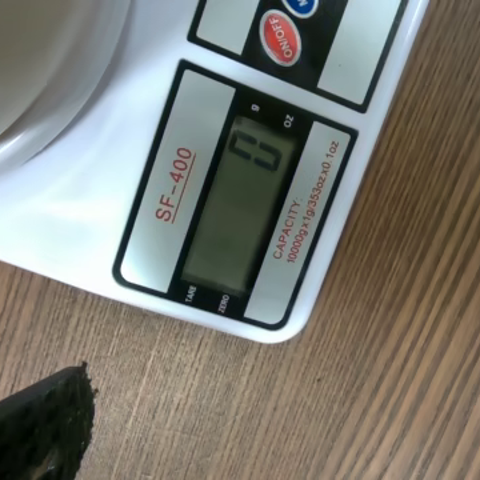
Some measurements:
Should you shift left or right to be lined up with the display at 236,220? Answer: left
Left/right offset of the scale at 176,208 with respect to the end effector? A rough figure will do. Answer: left by 37 millimetres
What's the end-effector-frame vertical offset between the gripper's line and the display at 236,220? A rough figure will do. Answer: up by 20 millimetres
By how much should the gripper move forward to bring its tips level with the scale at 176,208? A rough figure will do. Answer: approximately 48 millimetres
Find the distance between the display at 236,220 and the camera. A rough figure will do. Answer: approximately 131 millimetres
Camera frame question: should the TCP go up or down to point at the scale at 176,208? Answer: up
